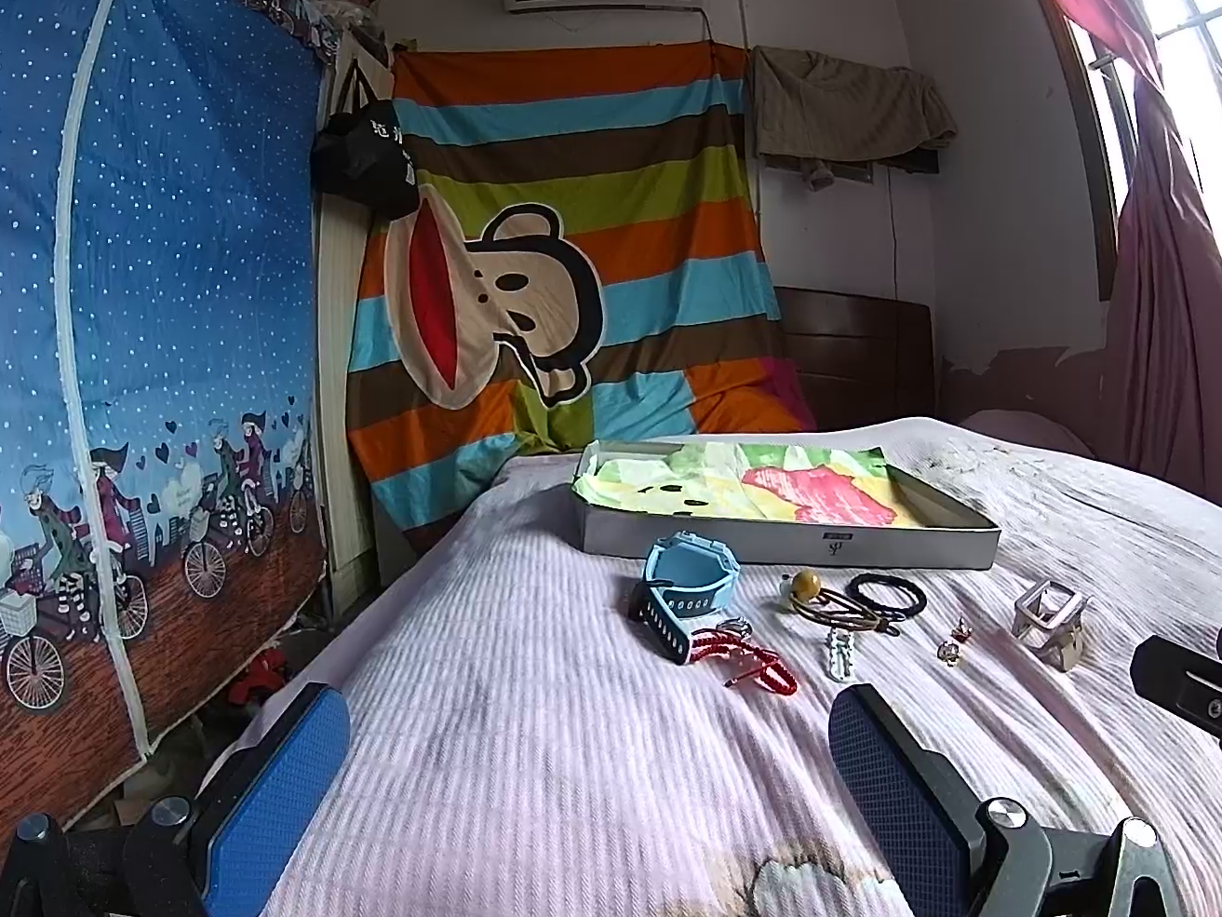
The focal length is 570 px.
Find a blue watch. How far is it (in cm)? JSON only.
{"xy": [707, 566], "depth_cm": 33.5}
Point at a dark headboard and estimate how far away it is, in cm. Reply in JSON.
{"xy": [862, 352], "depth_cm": 174.7}
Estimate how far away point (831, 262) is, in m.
1.72
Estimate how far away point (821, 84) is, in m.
1.44
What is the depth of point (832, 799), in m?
0.18
